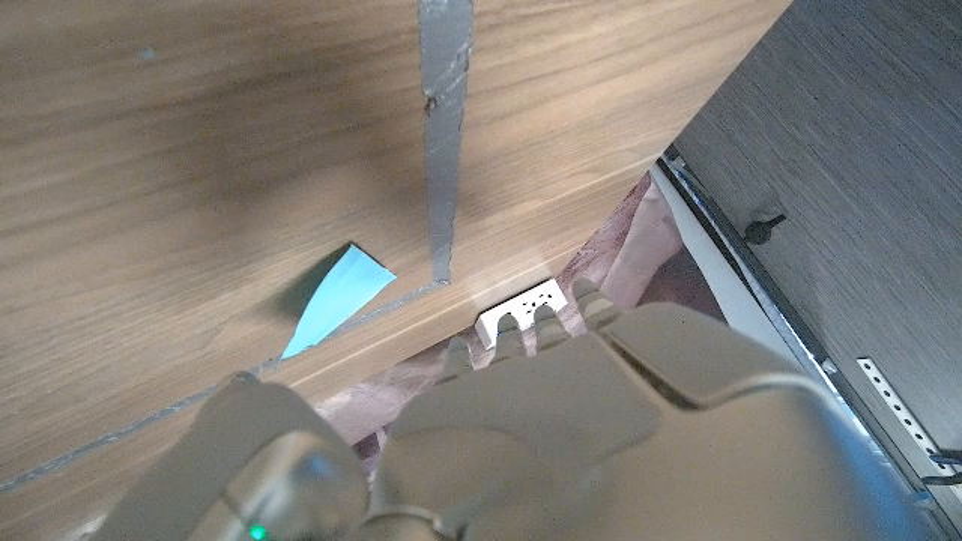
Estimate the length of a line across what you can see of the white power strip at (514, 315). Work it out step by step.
True span ≈ 15.1 cm
Edge pixels: (479, 334), (562, 290)
Apparent span = √((562 - 479)² + (334 - 290)²) = 94 px
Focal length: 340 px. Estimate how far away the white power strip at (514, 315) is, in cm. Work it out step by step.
Distance = focal length · true span / apparent span = 340 · 15.1 / 94 = 54.6 cm
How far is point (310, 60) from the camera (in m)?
0.096
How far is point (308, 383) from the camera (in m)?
0.395
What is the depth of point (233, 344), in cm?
22.0
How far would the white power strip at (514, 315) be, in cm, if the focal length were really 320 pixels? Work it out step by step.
Distance = focal length · true span / apparent span = 320 · 15.1 / 94 = 51.4 cm
